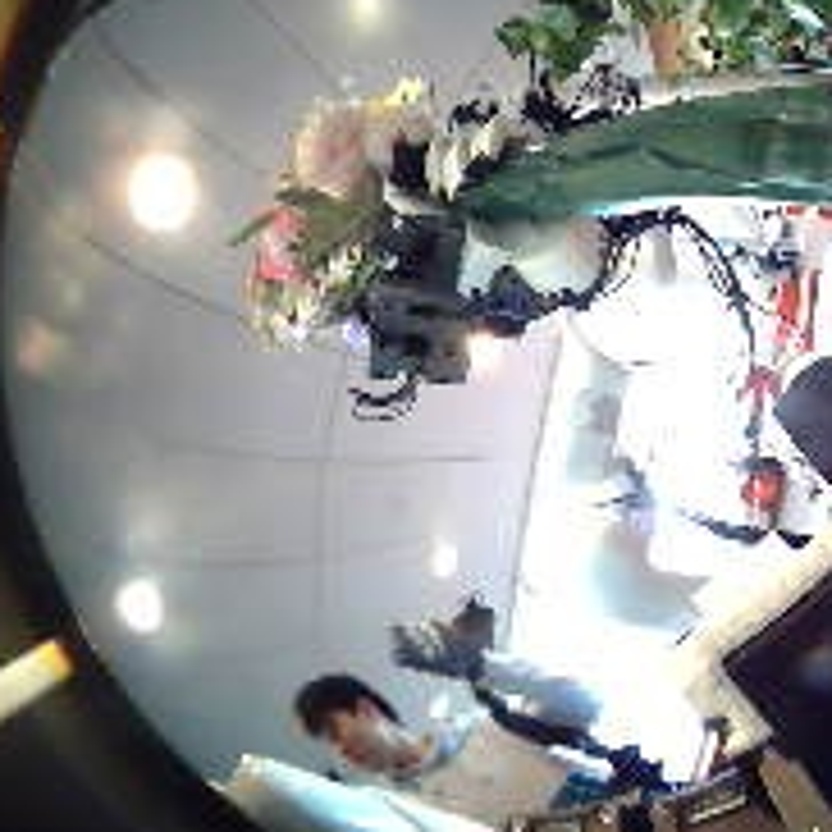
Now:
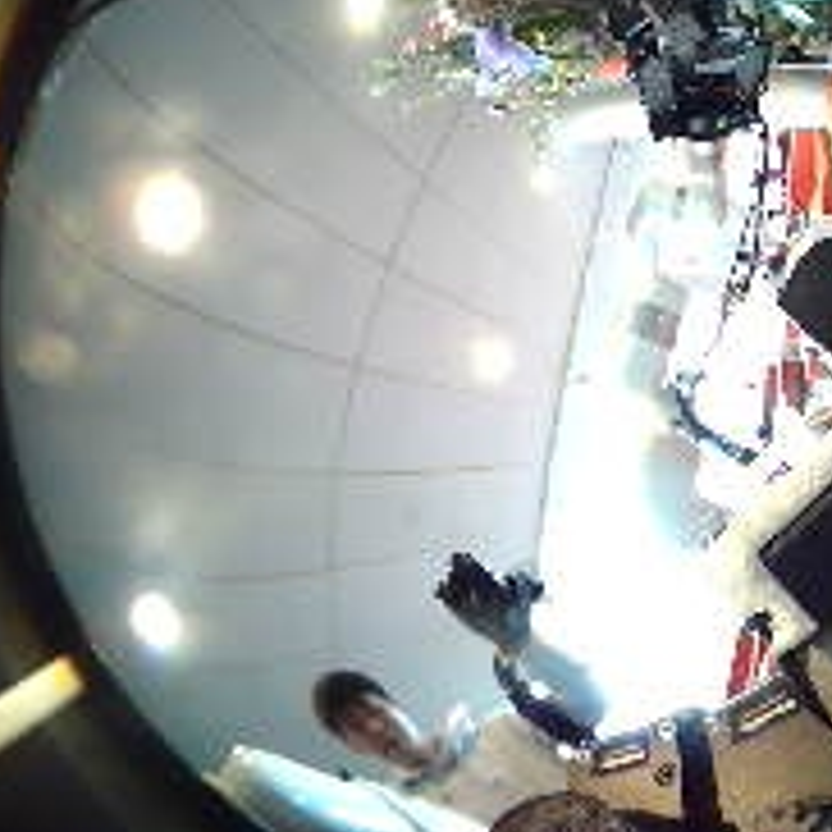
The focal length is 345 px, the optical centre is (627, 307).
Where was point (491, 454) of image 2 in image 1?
[483, 449]
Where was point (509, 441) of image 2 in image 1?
[501, 436]
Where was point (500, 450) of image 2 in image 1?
[492, 445]
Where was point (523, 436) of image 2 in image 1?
[515, 432]
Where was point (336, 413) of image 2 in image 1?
[328, 406]
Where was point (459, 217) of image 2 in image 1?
hidden
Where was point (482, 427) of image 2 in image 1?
[474, 422]
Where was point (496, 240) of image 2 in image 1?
hidden
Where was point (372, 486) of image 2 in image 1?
[363, 480]
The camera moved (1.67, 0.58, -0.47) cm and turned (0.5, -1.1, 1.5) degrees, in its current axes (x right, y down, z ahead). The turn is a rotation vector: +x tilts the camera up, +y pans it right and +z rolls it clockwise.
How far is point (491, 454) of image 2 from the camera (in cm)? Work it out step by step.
Same point in image 1: (483, 449)
Lens distortion: too large to triangulate
Depth ≈ 244.0 cm
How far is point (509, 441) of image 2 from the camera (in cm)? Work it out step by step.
Same point in image 1: (501, 436)
Lens distortion: too large to triangulate
Depth ≈ 267.7 cm
